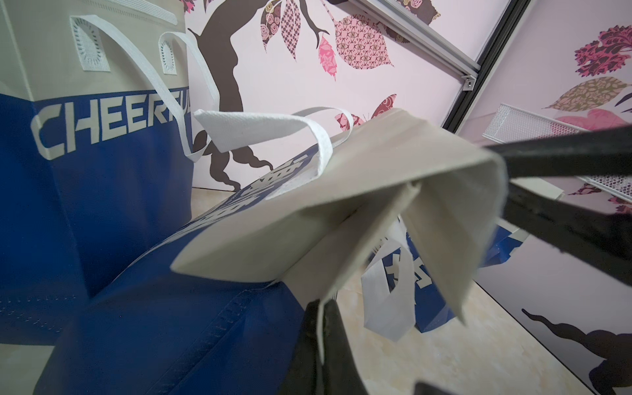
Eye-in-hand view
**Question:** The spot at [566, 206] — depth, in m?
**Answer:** ~0.074 meters

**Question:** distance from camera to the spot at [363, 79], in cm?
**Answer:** ~51.5 centimeters

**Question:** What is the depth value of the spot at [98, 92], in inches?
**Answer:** ~6.1 inches

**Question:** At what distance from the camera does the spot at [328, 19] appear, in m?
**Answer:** ~0.427 meters

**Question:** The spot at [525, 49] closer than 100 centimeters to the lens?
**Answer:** yes

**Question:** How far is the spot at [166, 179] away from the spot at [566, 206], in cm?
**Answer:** ~29.0 centimeters

